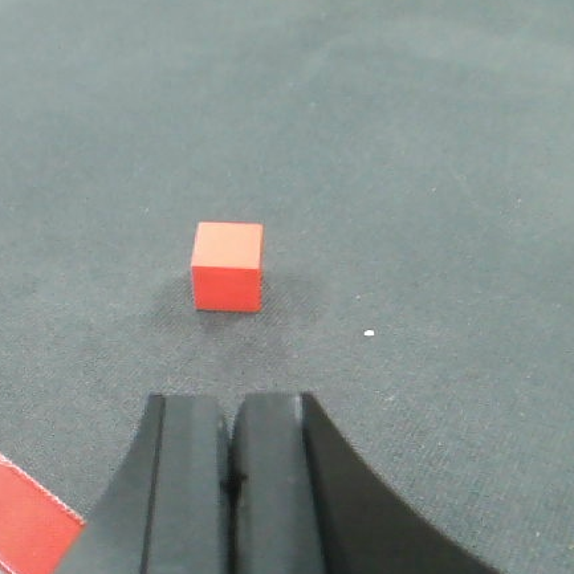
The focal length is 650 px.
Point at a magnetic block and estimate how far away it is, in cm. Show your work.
Position in the image: (228, 248)
Endpoints: (225, 311), (228, 223)
Size in pixels = √((228 − 225)² + (311 − 223)²) = 88 px
Physical size ≈ 4.7 cm
Depth = focal length × physical size / size in pixels = 650 × 4.7 / 88 = 34.7 cm
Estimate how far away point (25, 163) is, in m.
0.458
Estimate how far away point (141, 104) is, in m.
0.514
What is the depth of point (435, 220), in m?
0.400
